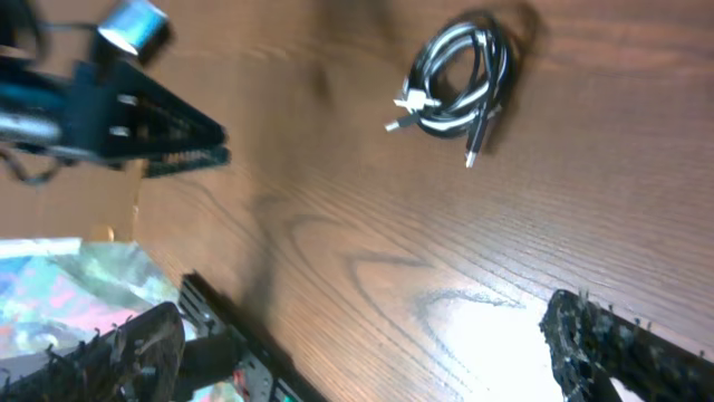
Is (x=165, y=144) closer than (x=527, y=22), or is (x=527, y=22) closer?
(x=165, y=144)

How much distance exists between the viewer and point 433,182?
33.2cm

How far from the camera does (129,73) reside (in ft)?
0.752

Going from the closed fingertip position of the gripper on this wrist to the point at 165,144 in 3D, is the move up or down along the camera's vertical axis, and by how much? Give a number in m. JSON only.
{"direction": "up", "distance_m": 0.072}

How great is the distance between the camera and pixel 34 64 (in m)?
0.263

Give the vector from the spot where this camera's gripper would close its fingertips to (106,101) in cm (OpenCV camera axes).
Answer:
(-15.2, -9.5, 12.7)

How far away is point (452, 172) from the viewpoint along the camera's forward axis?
0.320 meters

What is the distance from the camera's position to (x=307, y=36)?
46.5 centimetres

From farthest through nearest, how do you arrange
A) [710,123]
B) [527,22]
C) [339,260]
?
1. [339,260]
2. [527,22]
3. [710,123]

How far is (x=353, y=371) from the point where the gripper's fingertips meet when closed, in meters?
0.328

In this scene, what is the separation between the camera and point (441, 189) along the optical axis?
0.327m

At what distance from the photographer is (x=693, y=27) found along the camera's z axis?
0.715 ft

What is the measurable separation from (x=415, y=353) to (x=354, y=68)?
0.997 ft

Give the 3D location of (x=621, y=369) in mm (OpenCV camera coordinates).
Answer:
(51, 32, 68)

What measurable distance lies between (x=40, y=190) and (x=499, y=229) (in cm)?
89.0

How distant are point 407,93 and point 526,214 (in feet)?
0.467

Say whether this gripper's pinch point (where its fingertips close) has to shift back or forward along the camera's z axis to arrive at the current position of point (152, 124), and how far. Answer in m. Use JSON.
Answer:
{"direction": "forward", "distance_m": 0.151}

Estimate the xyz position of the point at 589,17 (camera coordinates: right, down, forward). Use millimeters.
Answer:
(167, -129, 254)

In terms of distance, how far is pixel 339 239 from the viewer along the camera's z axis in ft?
1.341

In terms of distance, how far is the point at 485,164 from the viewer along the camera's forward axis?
30.0 centimetres

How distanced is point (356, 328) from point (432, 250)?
0.417 ft

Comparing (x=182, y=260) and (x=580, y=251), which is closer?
(x=580, y=251)

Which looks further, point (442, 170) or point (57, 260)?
point (57, 260)

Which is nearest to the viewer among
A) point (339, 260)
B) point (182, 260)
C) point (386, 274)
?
point (386, 274)

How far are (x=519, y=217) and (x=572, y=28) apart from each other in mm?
143

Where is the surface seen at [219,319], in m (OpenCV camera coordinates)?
(-0.197, 0.176, 0.528)

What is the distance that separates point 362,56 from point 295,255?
9.89 inches
